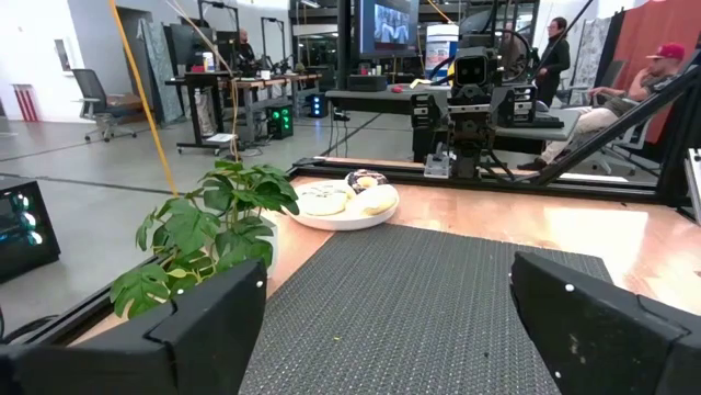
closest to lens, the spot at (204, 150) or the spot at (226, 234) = the spot at (226, 234)
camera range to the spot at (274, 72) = 487.1 centimeters
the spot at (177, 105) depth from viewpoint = 564.4 centimeters
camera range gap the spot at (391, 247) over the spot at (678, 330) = 43.7 centimeters
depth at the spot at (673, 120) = 61.9 centimeters
